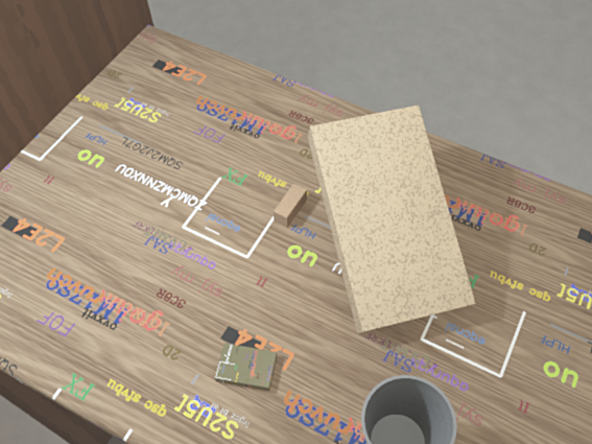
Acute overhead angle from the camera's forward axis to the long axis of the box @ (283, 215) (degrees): 32 degrees
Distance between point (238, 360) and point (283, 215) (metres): 0.194 m
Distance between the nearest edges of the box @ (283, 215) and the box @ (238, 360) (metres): 0.172 m
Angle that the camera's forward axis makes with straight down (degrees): 34 degrees
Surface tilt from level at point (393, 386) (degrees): 80 degrees
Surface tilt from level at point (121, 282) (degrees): 0 degrees
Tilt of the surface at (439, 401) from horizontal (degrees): 79 degrees
